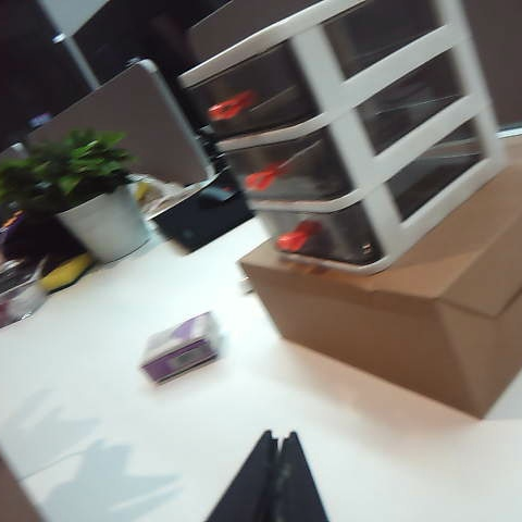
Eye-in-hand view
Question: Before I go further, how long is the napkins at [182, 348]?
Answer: Around 8.3 cm long.

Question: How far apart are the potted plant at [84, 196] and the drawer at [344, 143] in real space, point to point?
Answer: 81.1 cm

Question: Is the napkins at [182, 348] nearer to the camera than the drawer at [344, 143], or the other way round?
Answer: Should be the drawer.

